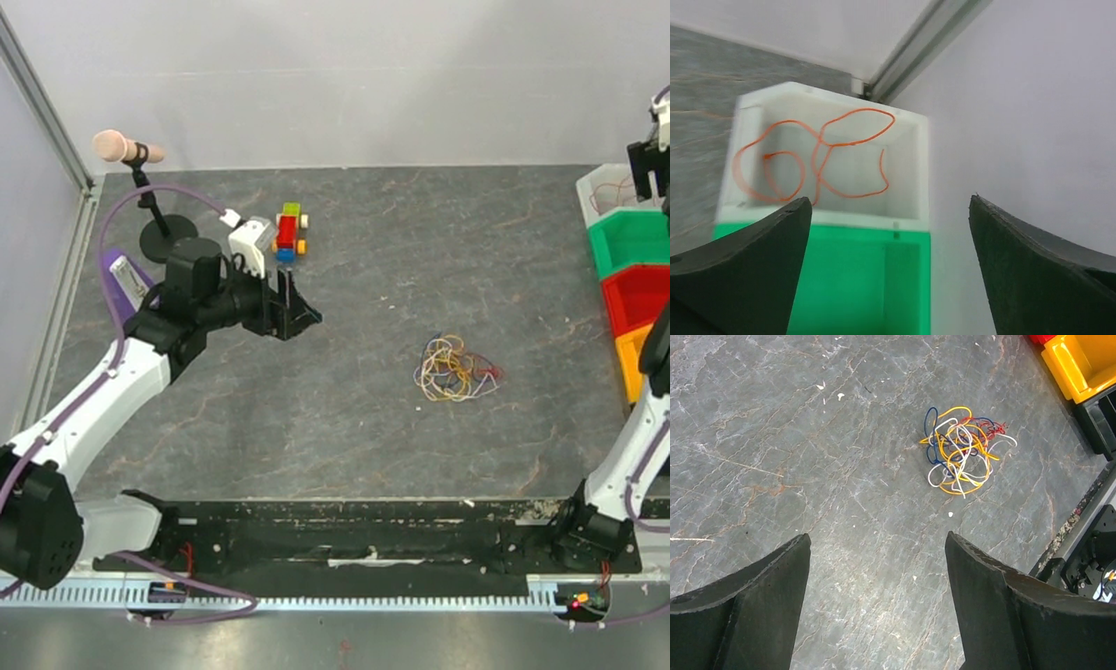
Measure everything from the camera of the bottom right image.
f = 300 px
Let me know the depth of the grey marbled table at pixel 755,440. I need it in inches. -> 11.8 in.
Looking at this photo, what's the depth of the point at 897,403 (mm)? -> The depth is 392 mm.
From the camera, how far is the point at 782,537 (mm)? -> Somewhere near 298 mm.
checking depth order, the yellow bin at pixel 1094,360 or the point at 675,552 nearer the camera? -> It's the point at 675,552.
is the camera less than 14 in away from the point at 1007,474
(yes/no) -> no
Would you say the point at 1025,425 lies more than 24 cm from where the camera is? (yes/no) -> yes
